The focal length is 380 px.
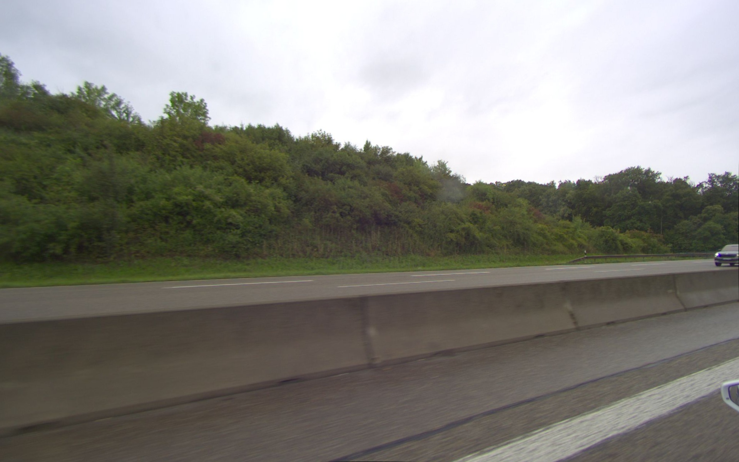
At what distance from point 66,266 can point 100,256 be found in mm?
1551

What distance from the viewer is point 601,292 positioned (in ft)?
23.5

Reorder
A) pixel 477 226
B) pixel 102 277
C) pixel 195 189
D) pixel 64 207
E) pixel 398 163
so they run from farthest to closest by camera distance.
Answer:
pixel 398 163 → pixel 477 226 → pixel 195 189 → pixel 64 207 → pixel 102 277

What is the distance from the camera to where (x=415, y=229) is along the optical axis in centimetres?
3439

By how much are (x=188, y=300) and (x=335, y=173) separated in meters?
29.0

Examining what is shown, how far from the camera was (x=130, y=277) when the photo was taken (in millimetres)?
18109

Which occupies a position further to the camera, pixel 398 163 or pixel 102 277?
pixel 398 163

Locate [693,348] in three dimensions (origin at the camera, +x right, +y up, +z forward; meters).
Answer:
(4.37, -1.49, 5.16)

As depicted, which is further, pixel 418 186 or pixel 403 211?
pixel 418 186

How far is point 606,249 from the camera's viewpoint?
4782cm

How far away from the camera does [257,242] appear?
1008 inches

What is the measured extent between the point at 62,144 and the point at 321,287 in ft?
90.3

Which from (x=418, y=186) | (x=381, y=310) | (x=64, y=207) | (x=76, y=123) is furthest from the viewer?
(x=418, y=186)

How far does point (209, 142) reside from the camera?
31.4m

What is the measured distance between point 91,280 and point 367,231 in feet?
64.8

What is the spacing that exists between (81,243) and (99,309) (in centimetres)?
1611

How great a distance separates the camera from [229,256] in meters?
24.3

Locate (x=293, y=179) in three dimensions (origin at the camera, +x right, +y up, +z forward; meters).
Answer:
(-6.91, 4.54, 33.18)

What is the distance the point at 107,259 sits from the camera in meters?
21.0

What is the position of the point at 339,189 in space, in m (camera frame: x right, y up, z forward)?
(-2.76, 3.62, 32.10)

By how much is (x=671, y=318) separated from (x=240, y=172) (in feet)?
95.2

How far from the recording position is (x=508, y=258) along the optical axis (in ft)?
119

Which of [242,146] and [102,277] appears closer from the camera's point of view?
[102,277]
